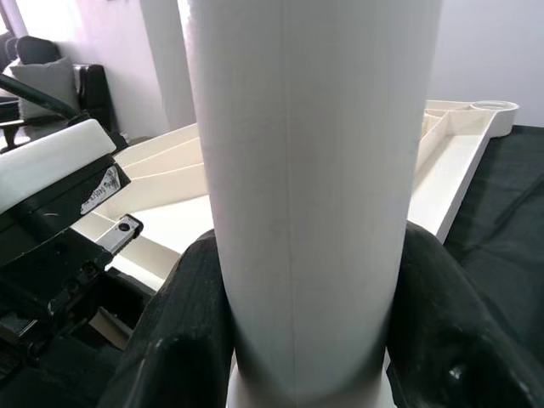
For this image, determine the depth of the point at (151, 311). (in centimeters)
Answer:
6.0cm
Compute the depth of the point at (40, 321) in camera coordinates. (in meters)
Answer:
0.130m
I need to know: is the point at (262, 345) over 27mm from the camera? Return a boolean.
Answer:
true
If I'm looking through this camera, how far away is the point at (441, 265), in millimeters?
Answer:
62mm
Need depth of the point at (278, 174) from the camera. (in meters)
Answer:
0.053m
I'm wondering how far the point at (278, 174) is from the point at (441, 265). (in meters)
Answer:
0.035m
